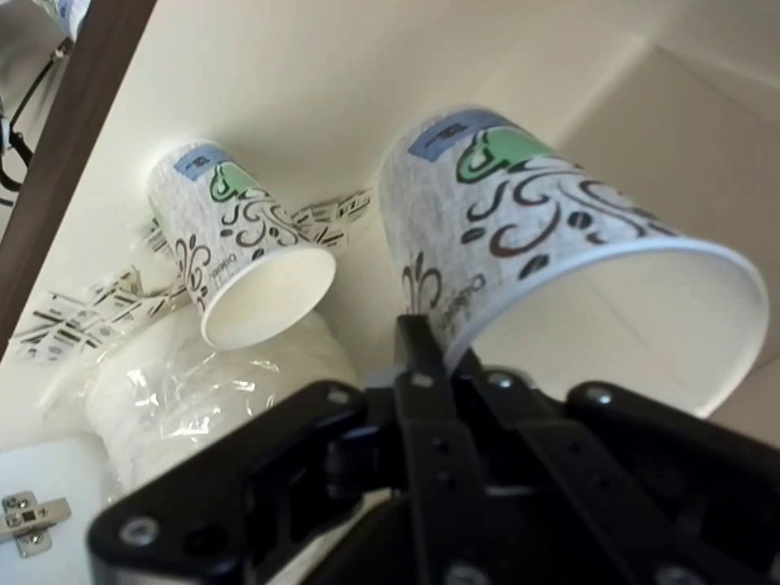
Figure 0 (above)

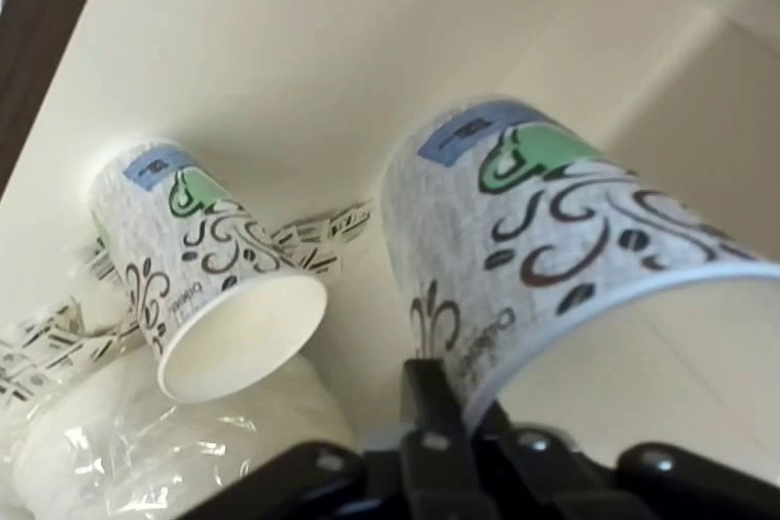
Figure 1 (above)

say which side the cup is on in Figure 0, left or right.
left
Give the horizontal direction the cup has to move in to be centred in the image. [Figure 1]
right
